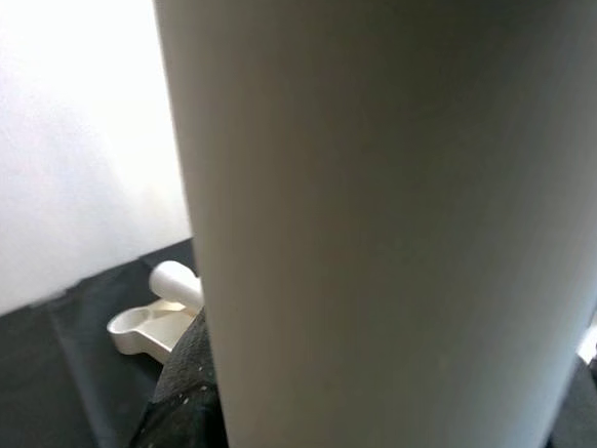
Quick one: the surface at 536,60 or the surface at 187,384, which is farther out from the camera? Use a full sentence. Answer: Of the surface at 187,384 and the surface at 536,60, the more remote from the camera is the surface at 187,384.
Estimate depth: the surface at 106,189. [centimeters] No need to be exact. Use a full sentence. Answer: The surface at 106,189 sits 79 centimetres from the camera.
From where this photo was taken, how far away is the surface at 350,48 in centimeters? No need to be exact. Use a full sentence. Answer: The camera sees the surface at 350,48 at a depth of 4 centimetres.
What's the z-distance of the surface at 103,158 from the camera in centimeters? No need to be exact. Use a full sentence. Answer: The camera's distance to the surface at 103,158 comes out to 77 centimetres.
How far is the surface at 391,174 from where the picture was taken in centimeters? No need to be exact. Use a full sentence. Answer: In this image, the depth of the surface at 391,174 is roughly 5 centimetres.
